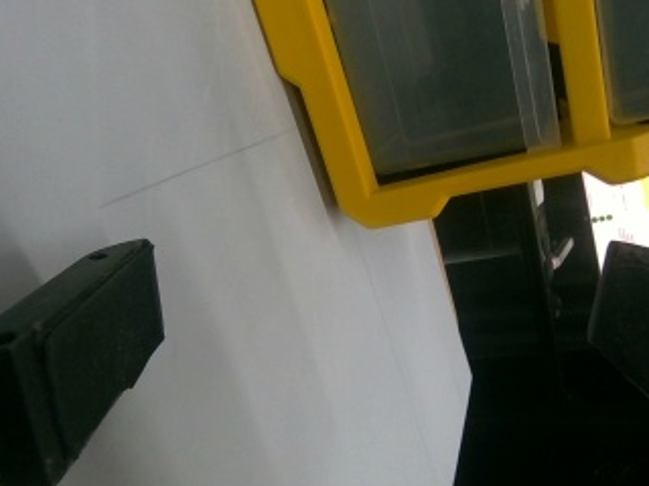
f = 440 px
Query: how far away is the spot at pixel (31, 132) from the camera in this shot
Give it in mm.
Result: 97 mm
Query: nearer the camera? the spot at pixel (293, 365) or the spot at pixel (339, 393)
Result: the spot at pixel (293, 365)
Query: How far is the spot at pixel (163, 104) away from the spot at pixel (293, 365), in mm?
Result: 102 mm
Query: hey which is further back, the spot at pixel (163, 104) or the spot at pixel (443, 165)
Result: the spot at pixel (443, 165)
Query: Checking: how far is the spot at pixel (299, 320) from my camera right now, in mm?
Result: 177 mm
Query: Tell me how far into the scene the spot at pixel (414, 23) sits, measured from the camera. Give it in mm.
Result: 174 mm
